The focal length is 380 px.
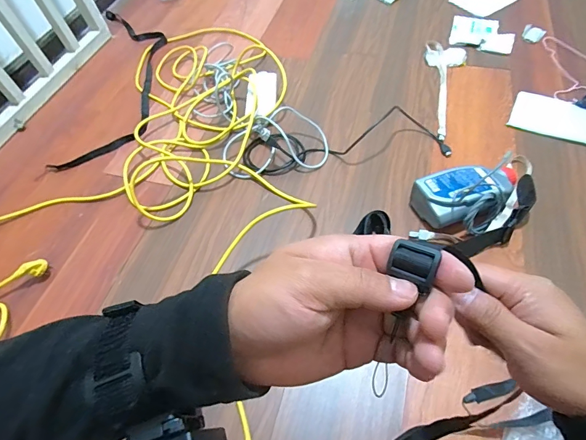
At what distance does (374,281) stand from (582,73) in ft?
3.932

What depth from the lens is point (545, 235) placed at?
72.1 cm

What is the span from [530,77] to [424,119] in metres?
0.352

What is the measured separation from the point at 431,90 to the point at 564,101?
327mm

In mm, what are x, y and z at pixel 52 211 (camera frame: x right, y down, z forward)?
(-521, -17, 842)

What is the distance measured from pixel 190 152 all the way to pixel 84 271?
0.358 m

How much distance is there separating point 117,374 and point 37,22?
1292 mm

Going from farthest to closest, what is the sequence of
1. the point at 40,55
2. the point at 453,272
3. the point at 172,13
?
the point at 172,13 → the point at 40,55 → the point at 453,272

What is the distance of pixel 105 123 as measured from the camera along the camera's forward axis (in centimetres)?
102.8

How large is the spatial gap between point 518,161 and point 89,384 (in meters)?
0.920

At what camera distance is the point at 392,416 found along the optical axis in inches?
22.18

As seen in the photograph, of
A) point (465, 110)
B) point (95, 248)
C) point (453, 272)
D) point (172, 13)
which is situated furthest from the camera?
point (172, 13)

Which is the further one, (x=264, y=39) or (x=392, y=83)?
(x=264, y=39)

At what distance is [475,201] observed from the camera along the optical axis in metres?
0.709

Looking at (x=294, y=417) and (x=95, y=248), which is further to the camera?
(x=95, y=248)

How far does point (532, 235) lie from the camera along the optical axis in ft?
2.380

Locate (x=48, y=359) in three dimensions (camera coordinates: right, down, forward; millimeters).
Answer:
(-136, 78, 214)

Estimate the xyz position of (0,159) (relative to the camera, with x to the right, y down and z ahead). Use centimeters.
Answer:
(-70.9, -14.6, 94.8)

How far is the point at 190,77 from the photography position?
1070 millimetres

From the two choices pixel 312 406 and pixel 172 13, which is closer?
pixel 312 406

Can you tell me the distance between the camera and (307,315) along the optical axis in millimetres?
182

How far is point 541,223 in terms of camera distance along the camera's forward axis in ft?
2.433

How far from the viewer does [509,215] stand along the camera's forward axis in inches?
28.25
